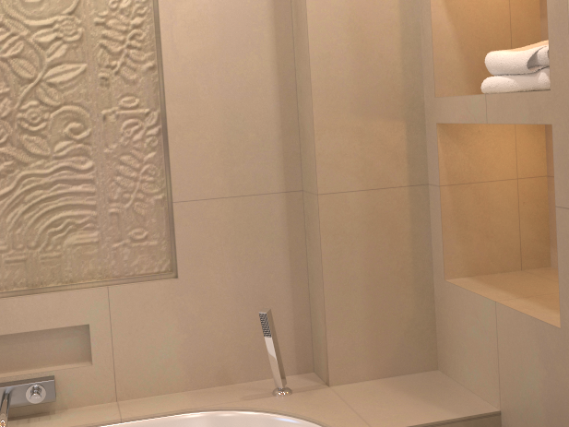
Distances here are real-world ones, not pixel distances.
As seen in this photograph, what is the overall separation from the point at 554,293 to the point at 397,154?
62 centimetres

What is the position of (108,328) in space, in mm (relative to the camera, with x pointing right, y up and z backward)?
(-541, -352, -2528)

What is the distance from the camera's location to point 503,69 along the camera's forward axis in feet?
7.17

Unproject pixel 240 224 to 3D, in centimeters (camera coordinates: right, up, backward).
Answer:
(-14, -3, -260)

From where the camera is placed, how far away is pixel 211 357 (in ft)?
8.62

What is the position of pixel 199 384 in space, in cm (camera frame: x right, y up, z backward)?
(-27, -54, -262)

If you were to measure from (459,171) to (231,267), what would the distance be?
30.5 inches

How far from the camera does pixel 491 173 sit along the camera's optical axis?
2.57 m

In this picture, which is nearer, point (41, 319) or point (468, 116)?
point (468, 116)

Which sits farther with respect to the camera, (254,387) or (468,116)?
(254,387)

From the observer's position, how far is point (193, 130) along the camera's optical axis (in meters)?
2.53

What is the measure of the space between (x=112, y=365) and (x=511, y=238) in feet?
4.30

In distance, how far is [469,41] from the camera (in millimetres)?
2502

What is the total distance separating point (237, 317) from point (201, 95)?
2.35 feet

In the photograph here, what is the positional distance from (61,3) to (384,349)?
1.46 m

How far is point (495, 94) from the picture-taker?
215cm

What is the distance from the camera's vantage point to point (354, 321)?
2582mm

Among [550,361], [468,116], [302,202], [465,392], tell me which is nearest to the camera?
[550,361]

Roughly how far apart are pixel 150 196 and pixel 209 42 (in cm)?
51

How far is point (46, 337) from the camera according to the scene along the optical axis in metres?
2.52

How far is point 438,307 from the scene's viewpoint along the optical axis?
263 cm

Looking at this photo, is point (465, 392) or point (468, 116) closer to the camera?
point (468, 116)

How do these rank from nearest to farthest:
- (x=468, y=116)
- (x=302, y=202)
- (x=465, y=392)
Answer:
(x=468, y=116)
(x=465, y=392)
(x=302, y=202)
